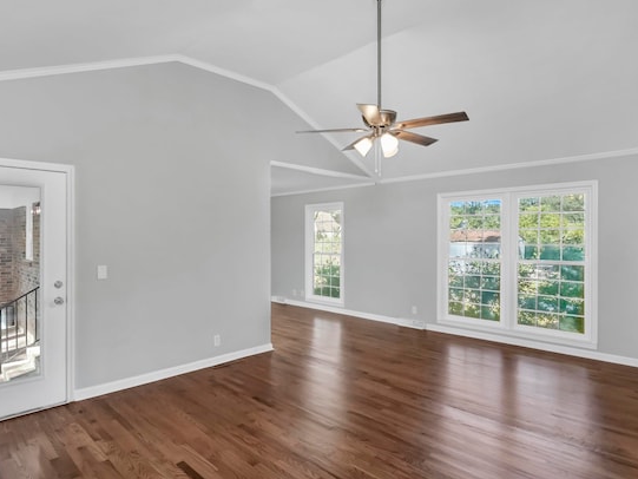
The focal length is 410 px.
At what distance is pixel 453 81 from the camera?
4.35 m

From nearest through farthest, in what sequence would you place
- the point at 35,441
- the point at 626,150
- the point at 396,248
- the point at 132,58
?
1. the point at 35,441
2. the point at 132,58
3. the point at 626,150
4. the point at 396,248

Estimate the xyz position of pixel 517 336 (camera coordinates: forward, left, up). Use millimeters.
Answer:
(5569, -2676, -1318)

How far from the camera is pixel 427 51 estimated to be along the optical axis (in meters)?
4.04

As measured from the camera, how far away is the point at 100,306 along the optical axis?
3.76 meters

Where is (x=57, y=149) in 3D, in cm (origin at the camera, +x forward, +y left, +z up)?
(349, 228, 79)

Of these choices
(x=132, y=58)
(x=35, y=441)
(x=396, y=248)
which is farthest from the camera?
(x=396, y=248)

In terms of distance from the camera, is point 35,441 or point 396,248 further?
point 396,248

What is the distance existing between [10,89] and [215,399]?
311 centimetres

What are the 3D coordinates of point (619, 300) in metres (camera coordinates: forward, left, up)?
(4.78, -3.46, -0.70)

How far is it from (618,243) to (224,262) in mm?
4554

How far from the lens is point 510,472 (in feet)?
8.44

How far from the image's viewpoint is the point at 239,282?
4.86 meters

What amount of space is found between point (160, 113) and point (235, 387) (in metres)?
2.86

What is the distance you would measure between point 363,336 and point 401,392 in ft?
7.00

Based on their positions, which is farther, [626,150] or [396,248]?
[396,248]

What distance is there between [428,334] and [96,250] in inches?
183

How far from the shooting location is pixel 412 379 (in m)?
4.24

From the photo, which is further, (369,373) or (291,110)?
(291,110)

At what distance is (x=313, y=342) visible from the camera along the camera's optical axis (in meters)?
5.65

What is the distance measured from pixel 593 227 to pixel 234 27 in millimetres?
4589

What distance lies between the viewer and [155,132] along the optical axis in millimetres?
4111

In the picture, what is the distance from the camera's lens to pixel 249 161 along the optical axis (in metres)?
4.94
